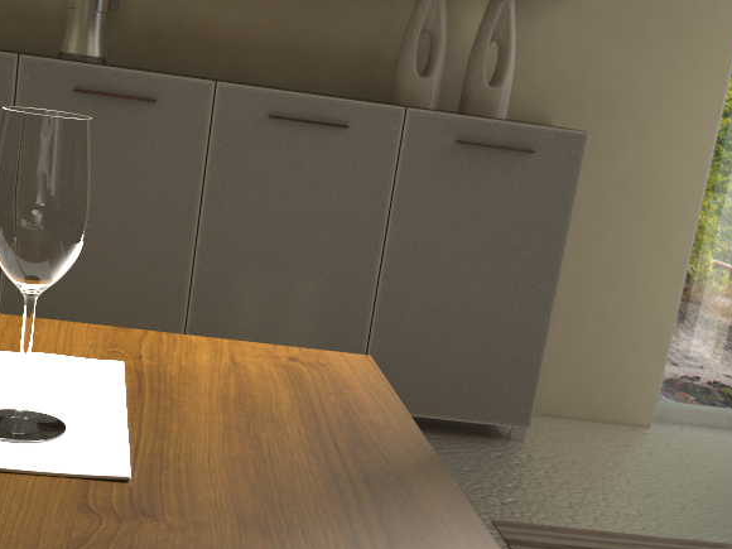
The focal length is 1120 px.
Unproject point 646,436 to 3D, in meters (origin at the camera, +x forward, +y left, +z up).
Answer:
(4.04, -0.99, -0.57)

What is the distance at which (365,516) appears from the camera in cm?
76

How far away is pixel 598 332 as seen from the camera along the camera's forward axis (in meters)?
4.05

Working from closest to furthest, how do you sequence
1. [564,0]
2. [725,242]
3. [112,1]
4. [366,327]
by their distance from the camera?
[112,1]
[366,327]
[564,0]
[725,242]

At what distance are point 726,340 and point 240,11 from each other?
7.03ft

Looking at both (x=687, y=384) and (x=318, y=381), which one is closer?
(x=318, y=381)

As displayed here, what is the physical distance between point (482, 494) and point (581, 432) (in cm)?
89

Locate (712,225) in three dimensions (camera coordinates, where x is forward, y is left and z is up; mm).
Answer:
(4172, -1237, 174)

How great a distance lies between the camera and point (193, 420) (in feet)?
2.94

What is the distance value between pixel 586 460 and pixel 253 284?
47.6 inches

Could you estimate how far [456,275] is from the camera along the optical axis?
3.56 m

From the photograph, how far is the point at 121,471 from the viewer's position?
75 cm

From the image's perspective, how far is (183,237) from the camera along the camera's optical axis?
3.39 m

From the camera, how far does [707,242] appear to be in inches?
165

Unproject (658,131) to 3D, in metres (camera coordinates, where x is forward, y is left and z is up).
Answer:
(3.94, -0.99, 0.48)

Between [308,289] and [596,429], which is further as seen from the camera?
[596,429]

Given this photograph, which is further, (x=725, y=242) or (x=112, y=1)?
(x=725, y=242)

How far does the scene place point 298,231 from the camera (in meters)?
3.45

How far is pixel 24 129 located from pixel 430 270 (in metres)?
2.84

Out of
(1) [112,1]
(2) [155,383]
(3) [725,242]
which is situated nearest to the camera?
(2) [155,383]

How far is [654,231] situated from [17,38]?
7.38 ft

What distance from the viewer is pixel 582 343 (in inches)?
159

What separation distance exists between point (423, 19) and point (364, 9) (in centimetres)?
26
